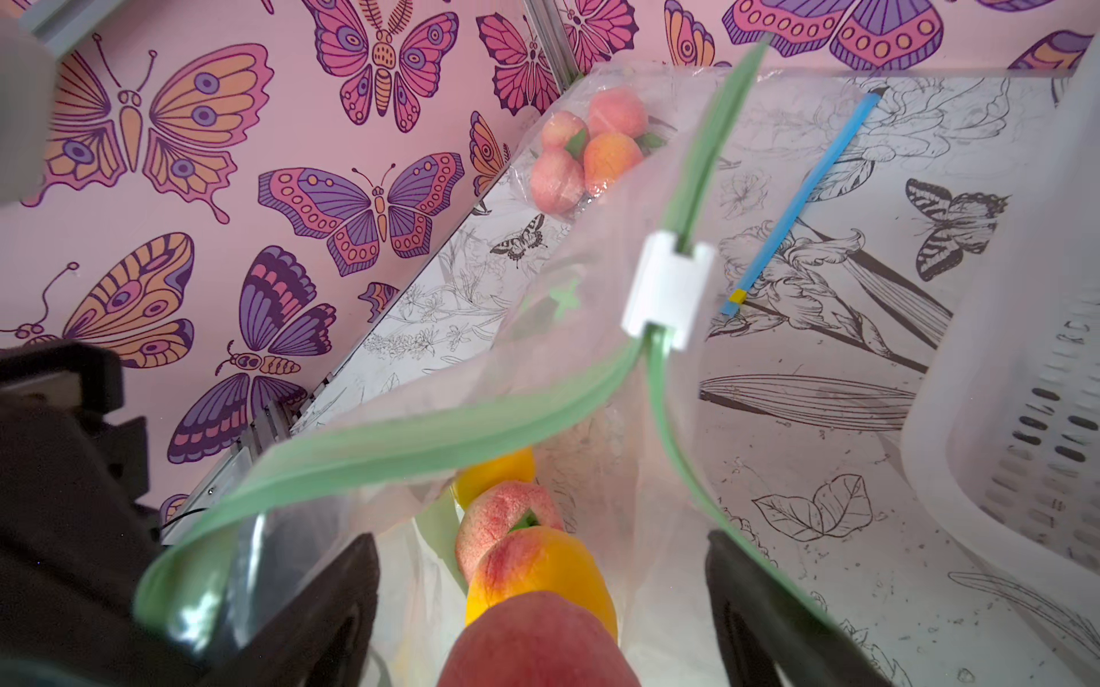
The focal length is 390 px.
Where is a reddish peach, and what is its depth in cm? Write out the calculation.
Pixel: (616, 110)
Opposite edges: (588, 111), (646, 113)
Size in the image = sqrt((646 - 588)^2 + (113 - 111)^2) = 58 px
Actual size ≈ 6.9 cm
Distance from the camera = focal length * actual size / size in the image = 390 * 6.9 / 58 = 46.4 cm
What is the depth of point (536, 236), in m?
0.51
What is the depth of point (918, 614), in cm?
21.3
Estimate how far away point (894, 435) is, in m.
0.25
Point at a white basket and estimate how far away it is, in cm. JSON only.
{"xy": [998, 494], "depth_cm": 21.6}
